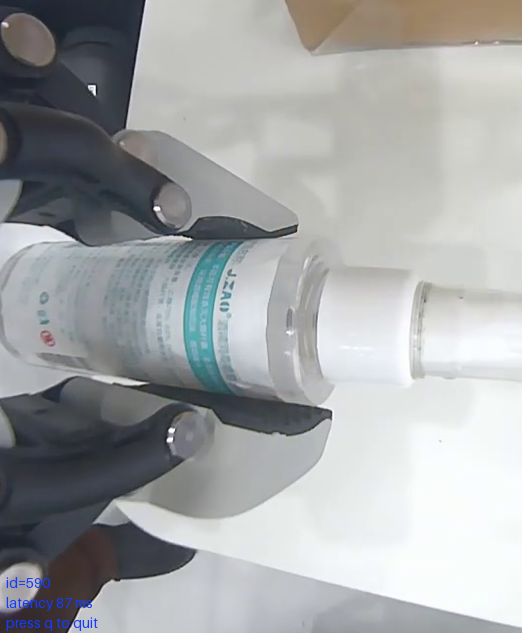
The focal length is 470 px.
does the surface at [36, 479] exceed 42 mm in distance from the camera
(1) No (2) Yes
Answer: (2)
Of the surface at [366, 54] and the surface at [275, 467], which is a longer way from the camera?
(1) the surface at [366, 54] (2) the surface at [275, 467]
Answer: (1)
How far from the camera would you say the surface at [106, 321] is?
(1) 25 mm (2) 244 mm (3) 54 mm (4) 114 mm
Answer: (4)
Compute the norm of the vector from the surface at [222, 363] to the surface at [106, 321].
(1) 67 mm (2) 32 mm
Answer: (2)
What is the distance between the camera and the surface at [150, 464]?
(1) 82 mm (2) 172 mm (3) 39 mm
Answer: (1)
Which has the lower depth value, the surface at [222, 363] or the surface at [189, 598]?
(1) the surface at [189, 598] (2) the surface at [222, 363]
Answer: (2)
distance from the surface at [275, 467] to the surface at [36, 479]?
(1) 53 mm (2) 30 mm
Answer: (1)
